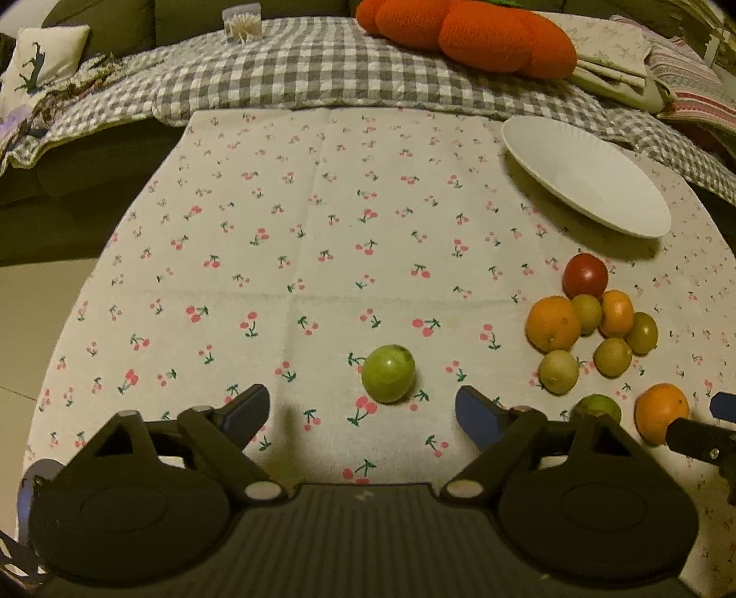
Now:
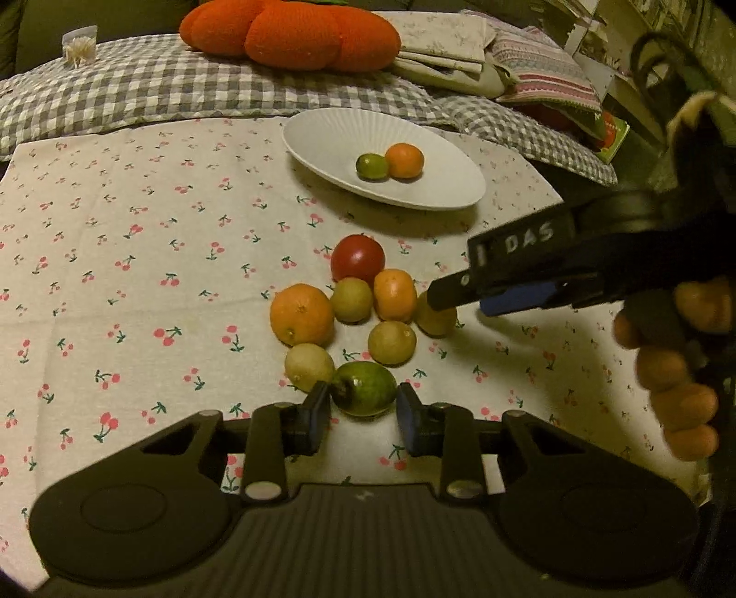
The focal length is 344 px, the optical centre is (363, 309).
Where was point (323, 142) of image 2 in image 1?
[533, 151]
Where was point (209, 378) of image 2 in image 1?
[469, 371]
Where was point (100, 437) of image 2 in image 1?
[355, 421]
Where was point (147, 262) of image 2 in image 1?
[391, 250]
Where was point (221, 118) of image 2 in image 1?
[423, 111]
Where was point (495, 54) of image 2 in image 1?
[653, 68]
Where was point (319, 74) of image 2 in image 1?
[510, 77]
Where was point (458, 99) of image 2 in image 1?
[625, 112]
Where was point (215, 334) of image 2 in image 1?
[472, 330]
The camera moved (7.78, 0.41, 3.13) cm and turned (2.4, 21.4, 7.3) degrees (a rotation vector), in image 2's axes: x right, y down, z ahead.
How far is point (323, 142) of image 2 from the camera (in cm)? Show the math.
Match in image 1: (533, 151)
Lens distortion: too large to triangulate
Depth ≈ 33.0 cm
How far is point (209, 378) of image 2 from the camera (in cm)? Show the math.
Match in image 1: (469, 371)
Lens distortion: too large to triangulate
Depth ≈ 17.2 cm
